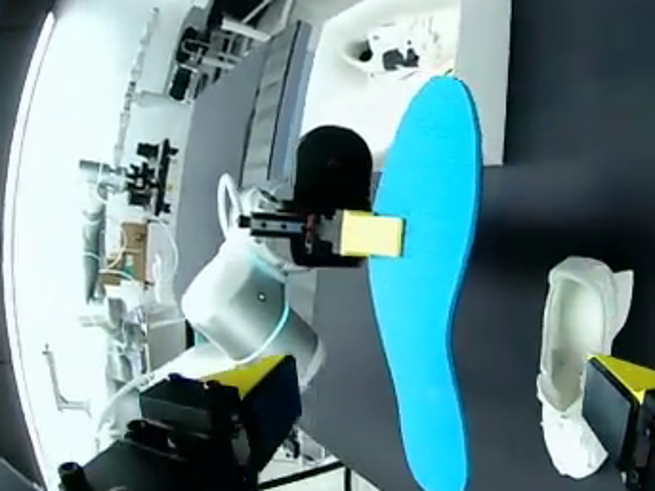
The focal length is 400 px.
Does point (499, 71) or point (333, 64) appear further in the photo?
point (333, 64)

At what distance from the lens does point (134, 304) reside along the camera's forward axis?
13.157ft

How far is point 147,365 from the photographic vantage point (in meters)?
4.030

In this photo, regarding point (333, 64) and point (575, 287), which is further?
point (333, 64)

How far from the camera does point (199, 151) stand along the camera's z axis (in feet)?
6.780

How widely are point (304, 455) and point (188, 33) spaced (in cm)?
325.4

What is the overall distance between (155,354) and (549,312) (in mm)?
4384

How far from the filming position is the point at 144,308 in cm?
405.1

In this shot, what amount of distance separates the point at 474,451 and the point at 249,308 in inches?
16.88

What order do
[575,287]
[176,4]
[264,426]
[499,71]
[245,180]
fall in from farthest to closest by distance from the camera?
[176,4] → [245,180] → [499,71] → [575,287] → [264,426]

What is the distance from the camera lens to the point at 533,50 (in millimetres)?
495

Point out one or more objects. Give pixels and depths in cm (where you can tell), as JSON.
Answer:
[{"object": "insole", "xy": [424, 298], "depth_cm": 20.5}, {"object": "shoe", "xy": [577, 360]}]

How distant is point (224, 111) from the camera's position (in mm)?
1758

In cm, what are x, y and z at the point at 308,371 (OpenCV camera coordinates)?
(-2.8, 14.7, 46.1)

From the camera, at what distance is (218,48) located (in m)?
3.366

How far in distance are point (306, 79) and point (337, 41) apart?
530 millimetres

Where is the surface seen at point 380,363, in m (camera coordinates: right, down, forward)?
(0.096, 0.232, 0.761)

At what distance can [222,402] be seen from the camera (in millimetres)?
82
